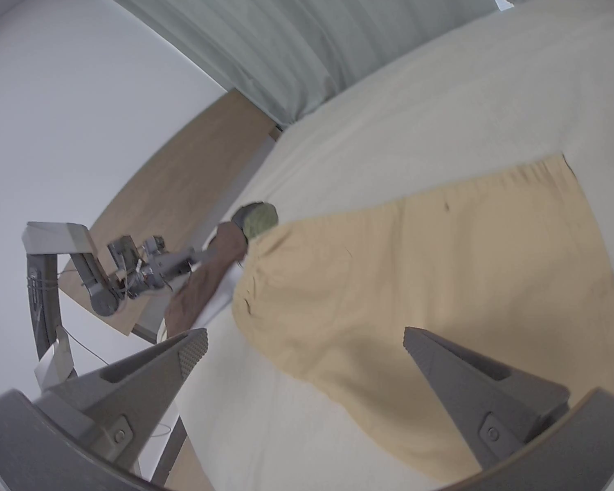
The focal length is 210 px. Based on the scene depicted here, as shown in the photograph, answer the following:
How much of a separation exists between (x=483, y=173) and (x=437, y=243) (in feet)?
0.348

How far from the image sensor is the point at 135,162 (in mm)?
830

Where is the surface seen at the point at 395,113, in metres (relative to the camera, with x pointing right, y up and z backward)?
(0.214, 0.310, -0.426)

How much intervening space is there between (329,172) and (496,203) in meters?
0.375

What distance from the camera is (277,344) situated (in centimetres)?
25.1

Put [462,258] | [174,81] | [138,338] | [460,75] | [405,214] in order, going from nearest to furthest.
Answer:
[462,258] < [405,214] < [460,75] < [138,338] < [174,81]

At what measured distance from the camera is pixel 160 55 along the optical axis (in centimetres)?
87.2

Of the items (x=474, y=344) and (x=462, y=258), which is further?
(x=462, y=258)

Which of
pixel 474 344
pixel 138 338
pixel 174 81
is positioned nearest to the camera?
pixel 474 344

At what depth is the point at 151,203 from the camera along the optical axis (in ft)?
2.756

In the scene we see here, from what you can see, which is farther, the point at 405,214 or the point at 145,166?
the point at 145,166

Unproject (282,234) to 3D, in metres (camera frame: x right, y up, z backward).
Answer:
(-0.043, 0.019, -0.366)

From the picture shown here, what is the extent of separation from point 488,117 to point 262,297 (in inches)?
17.40

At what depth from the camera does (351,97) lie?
788mm

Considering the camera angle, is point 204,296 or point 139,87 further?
point 139,87

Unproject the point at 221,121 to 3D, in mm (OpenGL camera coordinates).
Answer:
(-517, 735, -1086)

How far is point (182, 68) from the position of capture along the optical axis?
97.8cm

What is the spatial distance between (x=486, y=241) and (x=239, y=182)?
1.192 meters

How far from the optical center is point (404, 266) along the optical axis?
215 mm

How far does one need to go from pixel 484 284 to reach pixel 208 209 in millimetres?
1105

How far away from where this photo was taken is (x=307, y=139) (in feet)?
2.680

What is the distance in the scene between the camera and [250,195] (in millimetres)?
884

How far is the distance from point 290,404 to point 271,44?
1.448 m
